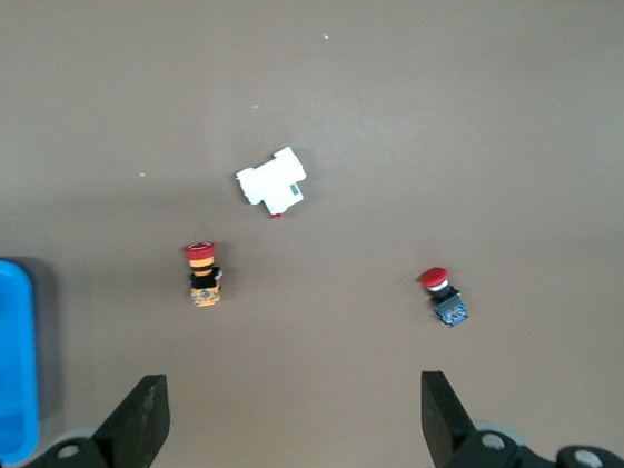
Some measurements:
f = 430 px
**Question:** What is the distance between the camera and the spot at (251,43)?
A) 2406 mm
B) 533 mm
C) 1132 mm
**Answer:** B

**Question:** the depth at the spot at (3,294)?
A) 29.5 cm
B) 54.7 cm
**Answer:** B

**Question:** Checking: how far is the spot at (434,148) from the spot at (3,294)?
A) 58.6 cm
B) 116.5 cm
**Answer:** A

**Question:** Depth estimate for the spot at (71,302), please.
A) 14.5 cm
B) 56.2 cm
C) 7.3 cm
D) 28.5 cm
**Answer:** B

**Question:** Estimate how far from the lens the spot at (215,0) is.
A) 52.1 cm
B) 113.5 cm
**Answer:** A

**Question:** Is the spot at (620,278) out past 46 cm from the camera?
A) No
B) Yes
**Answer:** B

